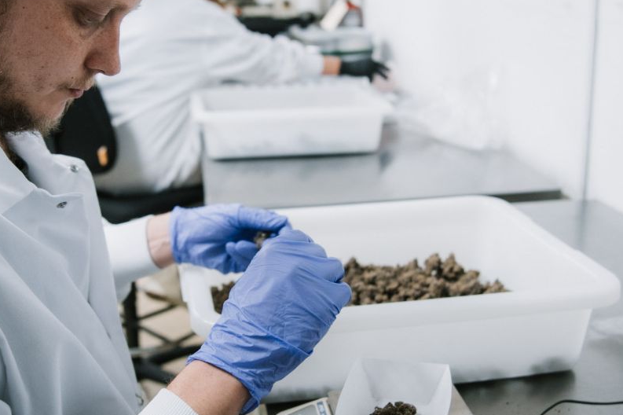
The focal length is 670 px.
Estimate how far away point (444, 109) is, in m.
2.055
